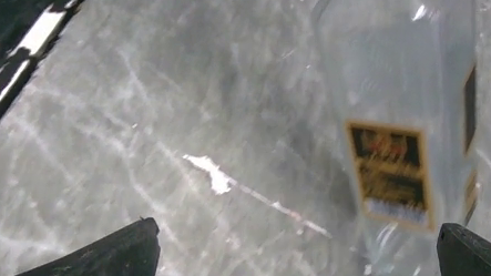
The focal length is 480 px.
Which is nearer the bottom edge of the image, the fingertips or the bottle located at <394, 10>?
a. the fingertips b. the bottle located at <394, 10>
a
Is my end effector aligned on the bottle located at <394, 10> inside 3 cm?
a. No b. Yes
a
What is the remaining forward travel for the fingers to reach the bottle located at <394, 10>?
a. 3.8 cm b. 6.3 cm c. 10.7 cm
c
